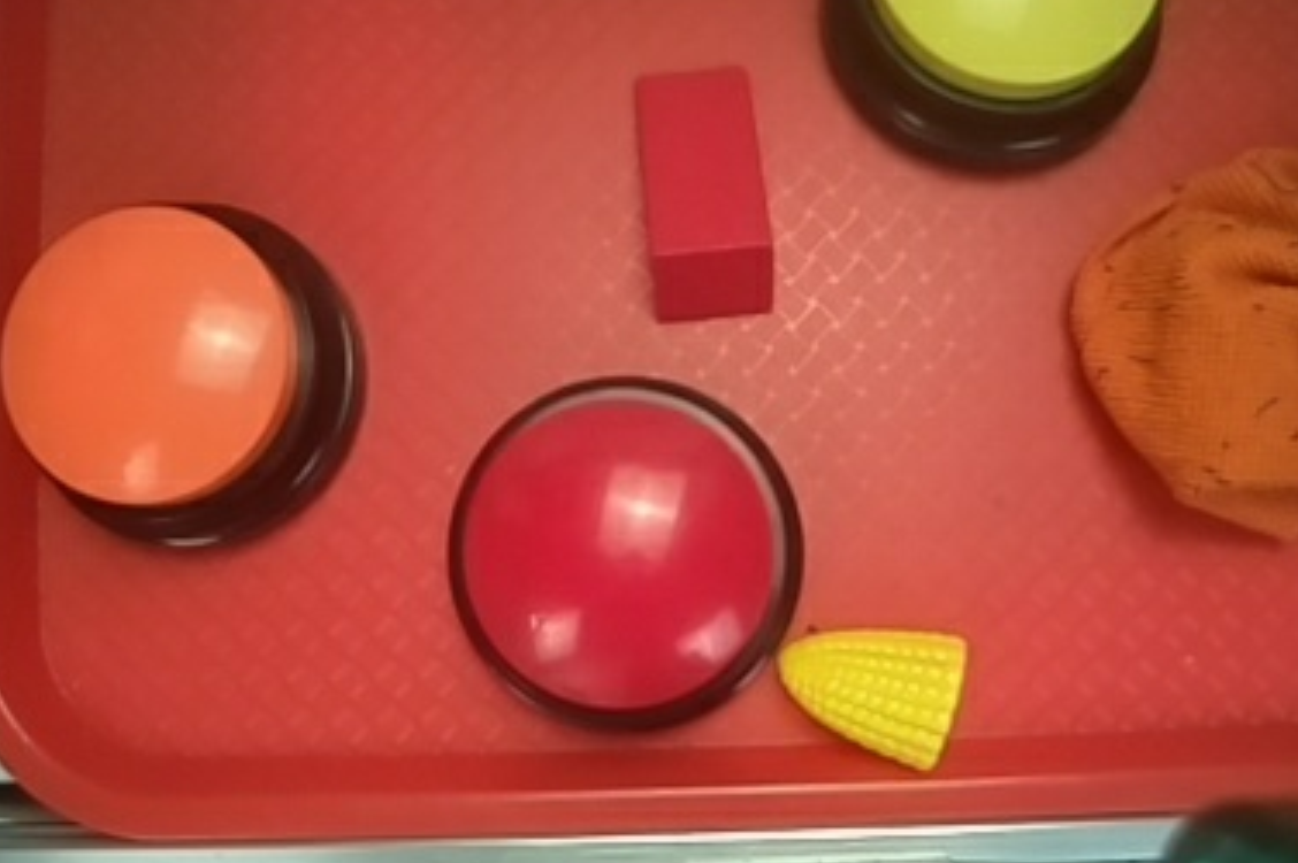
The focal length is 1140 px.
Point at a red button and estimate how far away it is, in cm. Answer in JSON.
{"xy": [616, 543], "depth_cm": 25.4}
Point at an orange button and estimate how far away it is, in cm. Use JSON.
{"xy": [153, 357], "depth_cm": 25.7}
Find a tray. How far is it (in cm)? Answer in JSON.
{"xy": [716, 771], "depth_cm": 28.3}
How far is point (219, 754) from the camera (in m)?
0.288
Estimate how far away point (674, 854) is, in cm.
27.9
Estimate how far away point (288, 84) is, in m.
0.297
